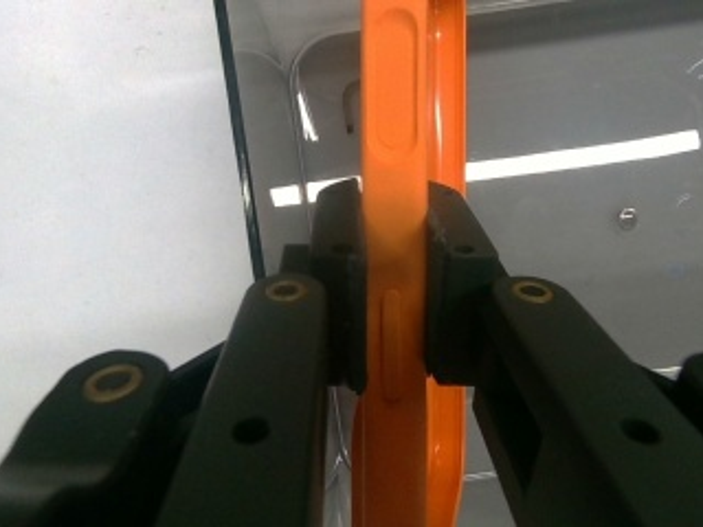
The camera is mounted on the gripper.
The orange phone case at (403, 165) and the point at (625, 345) are 124 mm apart.
The distance from the point at (40, 73) to the point at (589, 82) is 197 mm.
The orange phone case at (403, 165) lies at roughly 93 mm from the camera.
Along the camera's viewing axis, the point at (625, 345) is 168 mm out.
